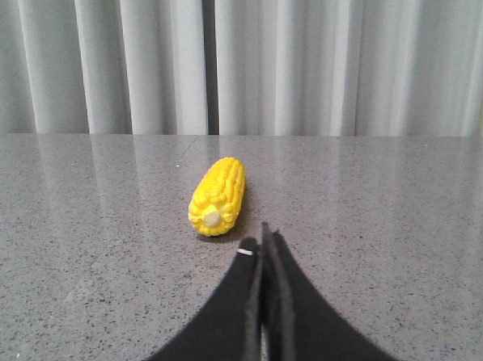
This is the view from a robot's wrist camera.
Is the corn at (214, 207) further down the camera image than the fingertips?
No.

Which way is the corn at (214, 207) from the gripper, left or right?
The corn at (214, 207)? left.

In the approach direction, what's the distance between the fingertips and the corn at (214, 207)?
I'd say 224 mm.

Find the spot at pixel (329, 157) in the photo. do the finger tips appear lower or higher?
In the photo, the finger tips appear lower than the spot at pixel (329, 157).

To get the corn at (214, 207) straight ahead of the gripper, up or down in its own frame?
The gripper should go down.

